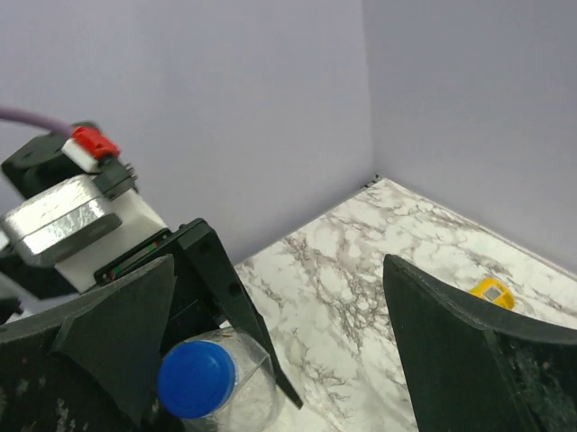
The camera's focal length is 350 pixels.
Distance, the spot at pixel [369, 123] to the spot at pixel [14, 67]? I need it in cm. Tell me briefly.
Best guess: 77.9 centimeters.
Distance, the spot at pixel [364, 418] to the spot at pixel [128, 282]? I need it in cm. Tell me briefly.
Best guess: 57.9 centimeters.
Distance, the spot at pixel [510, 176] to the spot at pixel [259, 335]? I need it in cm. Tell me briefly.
Best guess: 69.6 centimeters.
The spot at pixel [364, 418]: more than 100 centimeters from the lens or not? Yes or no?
no
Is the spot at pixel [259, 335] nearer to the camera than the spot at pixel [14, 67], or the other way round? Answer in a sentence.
That would be the spot at pixel [259, 335].
